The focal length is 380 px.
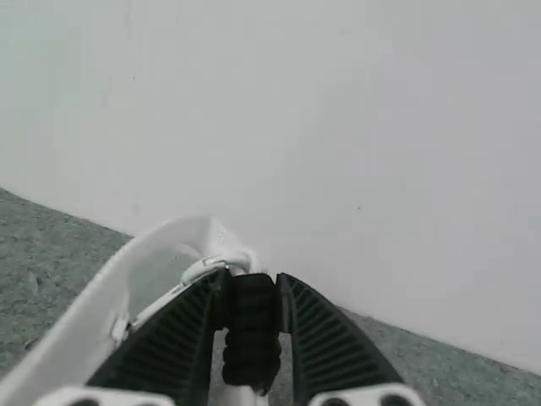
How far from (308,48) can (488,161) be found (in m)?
0.20

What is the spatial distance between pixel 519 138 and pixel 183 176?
1.116 ft

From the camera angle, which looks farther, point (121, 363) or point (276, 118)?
point (276, 118)

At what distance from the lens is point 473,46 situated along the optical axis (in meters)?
0.32

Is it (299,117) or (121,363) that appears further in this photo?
(299,117)

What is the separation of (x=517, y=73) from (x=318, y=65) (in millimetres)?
167

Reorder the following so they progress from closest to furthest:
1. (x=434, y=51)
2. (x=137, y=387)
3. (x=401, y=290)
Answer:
(x=137, y=387), (x=434, y=51), (x=401, y=290)

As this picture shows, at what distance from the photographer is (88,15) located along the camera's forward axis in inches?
14.89

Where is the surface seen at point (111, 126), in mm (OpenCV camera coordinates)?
(-191, -88, 439)

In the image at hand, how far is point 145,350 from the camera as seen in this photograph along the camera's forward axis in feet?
0.29

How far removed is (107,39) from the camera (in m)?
0.39

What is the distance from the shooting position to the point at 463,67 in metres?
0.32

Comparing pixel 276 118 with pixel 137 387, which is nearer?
pixel 137 387

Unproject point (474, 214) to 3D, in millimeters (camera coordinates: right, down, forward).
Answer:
(195, 11, 378)

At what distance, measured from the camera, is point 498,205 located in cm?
37.1

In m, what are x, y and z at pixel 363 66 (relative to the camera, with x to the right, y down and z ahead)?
(0.077, -0.122, 0.340)

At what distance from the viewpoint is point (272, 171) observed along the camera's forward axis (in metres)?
0.41

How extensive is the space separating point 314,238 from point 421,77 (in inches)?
7.89

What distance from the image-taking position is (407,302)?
452mm

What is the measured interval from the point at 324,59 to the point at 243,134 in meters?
0.11

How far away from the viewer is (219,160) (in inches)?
16.48

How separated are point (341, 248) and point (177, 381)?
1.198 feet

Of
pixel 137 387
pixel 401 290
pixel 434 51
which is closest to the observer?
pixel 137 387
